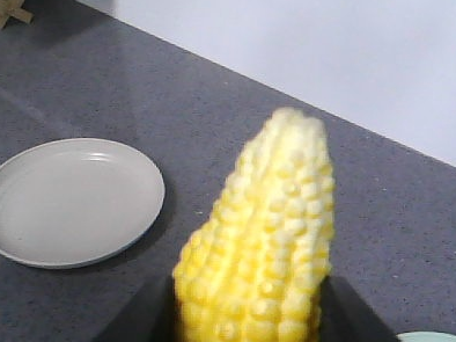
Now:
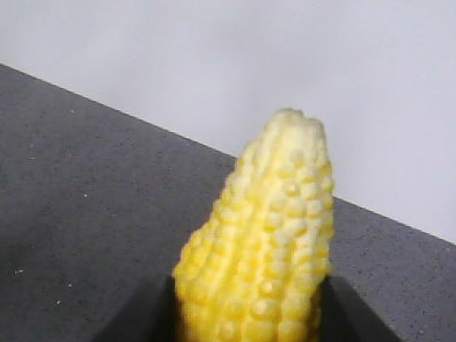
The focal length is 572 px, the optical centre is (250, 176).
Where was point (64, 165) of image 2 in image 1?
[224, 128]
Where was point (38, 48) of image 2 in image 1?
[198, 24]
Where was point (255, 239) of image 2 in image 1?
moved
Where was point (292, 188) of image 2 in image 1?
moved
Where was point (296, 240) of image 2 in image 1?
moved
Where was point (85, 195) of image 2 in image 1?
hidden
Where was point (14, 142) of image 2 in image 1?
[178, 105]
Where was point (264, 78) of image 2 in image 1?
[422, 60]
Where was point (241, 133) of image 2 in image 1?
[388, 111]
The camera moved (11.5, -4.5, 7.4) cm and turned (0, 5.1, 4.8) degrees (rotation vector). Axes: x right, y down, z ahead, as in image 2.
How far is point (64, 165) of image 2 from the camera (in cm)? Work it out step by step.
Match in image 1: (224, 128)
Lens distortion: small
Corrected for the turn = (224, 128) rotated by (0, -5.1, -4.8) degrees = (169, 132)
Parallax in x = 169 - 64 = 105 px
Pixels from centre = 169 - 250 = -81 px
Depth = (focal length × move right - pixels from centre × move ahead) / parallax = (572 × 11.5 - (-81) × 7.4) / 105 = (6578 - (-599.4)) / 105 = 7177.4 / 105 = 68.4 cm
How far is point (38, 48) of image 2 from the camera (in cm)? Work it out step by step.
Match in image 1: (198, 24)
Lens distortion: small
Corrected for the turn = (198, 24) rotated by (0, -5.1, -4.8) degrees = (133, 29)
Parallax in x = 133 - 38 = 95 px
Pixels from centre = 133 - 250 = -117 px
Depth = (focal length × move right - pixels from centre × move ahead) / parallax = (572 × 11.5 - (-117) × 7.4) / 95 = (6578 - (-865.8)) / 95 = 7443.8 / 95 = 78.4 cm
